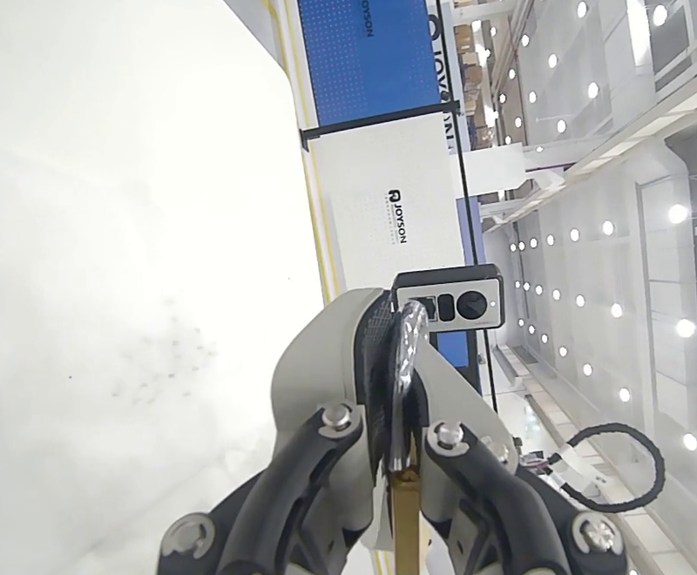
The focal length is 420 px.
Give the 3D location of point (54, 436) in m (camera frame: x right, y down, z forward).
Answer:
(-0.148, 0.075, 0.215)

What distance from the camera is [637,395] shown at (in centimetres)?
474.9

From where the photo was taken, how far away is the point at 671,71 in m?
3.512

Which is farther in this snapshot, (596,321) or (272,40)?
(596,321)

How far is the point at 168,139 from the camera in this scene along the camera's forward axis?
354mm

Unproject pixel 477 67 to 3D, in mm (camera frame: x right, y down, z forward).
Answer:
(1827, -3141, 6002)

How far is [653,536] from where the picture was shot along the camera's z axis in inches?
164.61

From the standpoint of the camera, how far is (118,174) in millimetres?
292

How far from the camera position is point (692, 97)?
3176 millimetres

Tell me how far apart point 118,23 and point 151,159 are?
0.298ft

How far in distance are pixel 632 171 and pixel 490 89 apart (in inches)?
97.84

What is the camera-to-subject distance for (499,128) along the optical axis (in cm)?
612.9

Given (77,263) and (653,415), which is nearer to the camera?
(77,263)

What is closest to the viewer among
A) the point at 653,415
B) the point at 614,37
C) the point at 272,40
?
the point at 272,40

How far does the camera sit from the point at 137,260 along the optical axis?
297 millimetres

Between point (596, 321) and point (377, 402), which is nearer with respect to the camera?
point (377, 402)

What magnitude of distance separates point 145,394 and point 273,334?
0.222m

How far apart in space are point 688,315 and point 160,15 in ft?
16.885

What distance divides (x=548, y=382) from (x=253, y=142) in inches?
268.80

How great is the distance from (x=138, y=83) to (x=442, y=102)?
2837 mm

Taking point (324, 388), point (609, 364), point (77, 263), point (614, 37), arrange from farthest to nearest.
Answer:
point (609, 364), point (614, 37), point (77, 263), point (324, 388)

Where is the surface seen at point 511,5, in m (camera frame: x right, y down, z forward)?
(2.164, -3.772, 5.554)

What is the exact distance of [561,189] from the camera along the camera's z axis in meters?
5.748
